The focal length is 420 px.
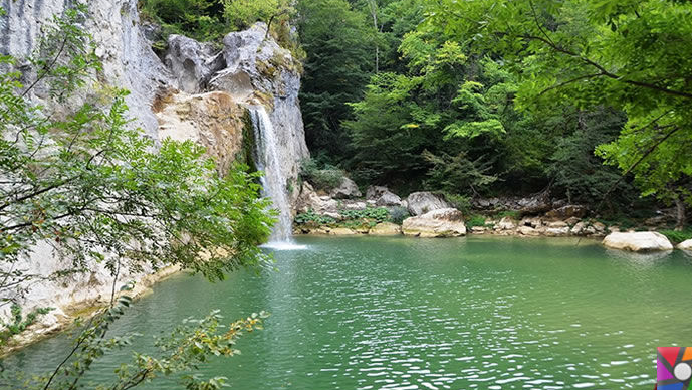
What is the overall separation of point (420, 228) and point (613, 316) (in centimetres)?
1204

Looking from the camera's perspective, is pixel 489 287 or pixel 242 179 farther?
pixel 489 287

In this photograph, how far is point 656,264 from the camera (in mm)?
11631

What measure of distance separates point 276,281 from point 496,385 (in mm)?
6025

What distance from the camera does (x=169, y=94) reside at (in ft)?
49.0

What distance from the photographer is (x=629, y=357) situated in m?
5.20

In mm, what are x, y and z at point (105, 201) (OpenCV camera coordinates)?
(-1401, 38, 2407)

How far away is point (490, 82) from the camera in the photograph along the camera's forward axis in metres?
23.9

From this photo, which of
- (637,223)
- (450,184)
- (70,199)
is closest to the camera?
(70,199)

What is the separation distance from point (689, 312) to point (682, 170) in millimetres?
5180

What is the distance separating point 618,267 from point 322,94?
18798 millimetres

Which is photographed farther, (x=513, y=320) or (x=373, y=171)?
(x=373, y=171)

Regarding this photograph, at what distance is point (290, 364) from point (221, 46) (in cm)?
1753

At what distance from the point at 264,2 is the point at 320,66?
6.71 meters

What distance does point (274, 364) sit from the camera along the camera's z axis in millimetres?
5101

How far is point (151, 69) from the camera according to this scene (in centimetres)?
1501

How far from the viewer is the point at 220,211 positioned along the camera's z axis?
2699 mm

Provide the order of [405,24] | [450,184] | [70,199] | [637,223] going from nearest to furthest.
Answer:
[70,199]
[637,223]
[450,184]
[405,24]

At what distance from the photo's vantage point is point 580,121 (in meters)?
19.1

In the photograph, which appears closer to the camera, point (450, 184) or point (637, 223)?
point (637, 223)

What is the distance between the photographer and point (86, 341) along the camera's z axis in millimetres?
2749

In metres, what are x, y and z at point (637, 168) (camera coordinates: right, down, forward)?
(2.42, -0.22, 3.47)

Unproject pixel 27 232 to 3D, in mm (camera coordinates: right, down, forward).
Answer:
(-1600, 189, 2070)
